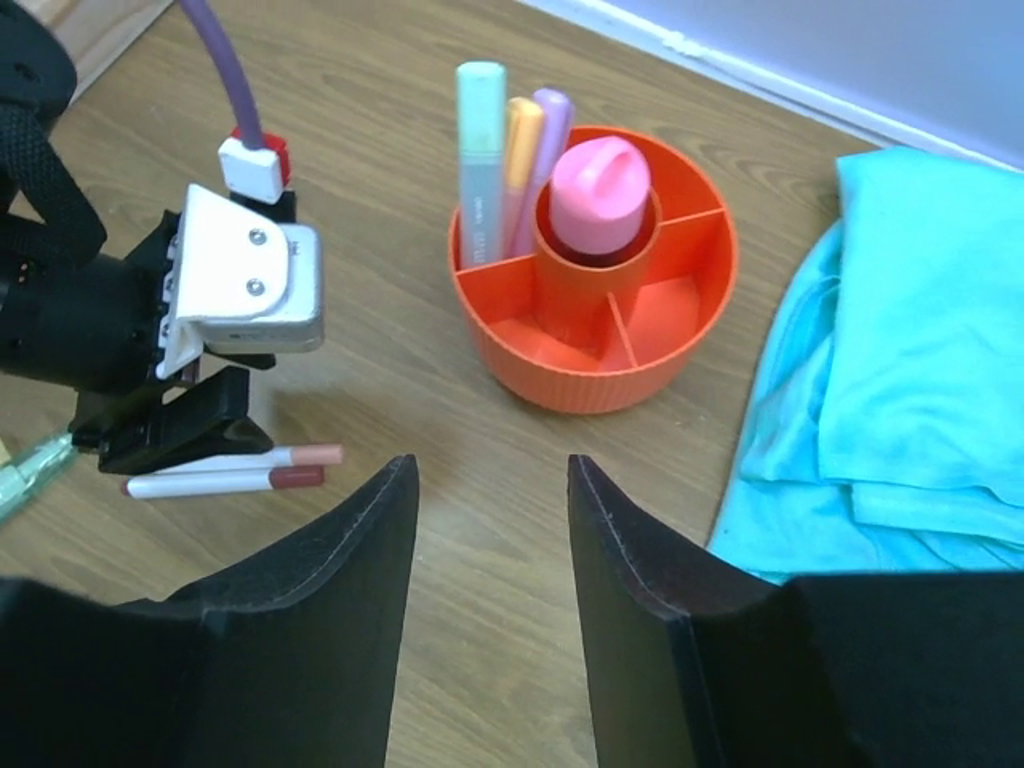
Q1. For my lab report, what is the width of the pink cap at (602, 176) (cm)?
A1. About 4.1 cm.

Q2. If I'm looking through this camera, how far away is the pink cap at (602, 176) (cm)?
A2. 26.4 cm from the camera.

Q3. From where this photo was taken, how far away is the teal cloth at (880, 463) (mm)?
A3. Estimated at 360 mm.

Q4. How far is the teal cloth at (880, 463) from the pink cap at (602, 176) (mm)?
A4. Looks like 239 mm.

